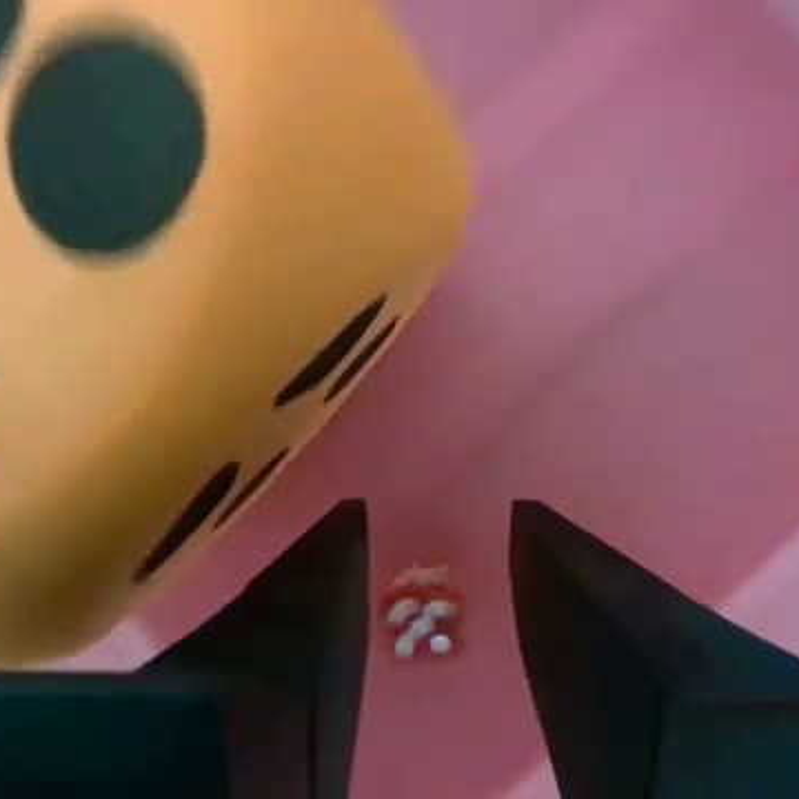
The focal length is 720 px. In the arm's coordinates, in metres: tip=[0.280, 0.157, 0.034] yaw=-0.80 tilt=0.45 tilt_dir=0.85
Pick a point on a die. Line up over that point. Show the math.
Die: at (56, 231)
Where the gripper would land: (426, 523)
Error right in the picture ≈ -0.029 m
Error up in the picture ≈ 0.026 m
Picture right, in the arm's axes = (cos(yaw), sin(yaw)) = (cos(-0.80), sin(-0.80)) = (0.697, -0.717)
Picture up, in the arm's axes = (-sin(yaw), cos(yaw)) = (0.717, 0.697)
Move = error right × picture right + error up × picture up = -0.029 × (0.697, -0.717) + 0.026 × (0.717, 0.697) = (-0.002, 0.039) m
New position = tip + move = (0.280, 0.157) + (-0.002, 0.039) = (0.278, 0.196) m
Length of the move = √((-0.002)² + 0.039²) = 0.039 m
Lined up before the move (within 0.02 m)? 0.039 ≥ 0.02, so no
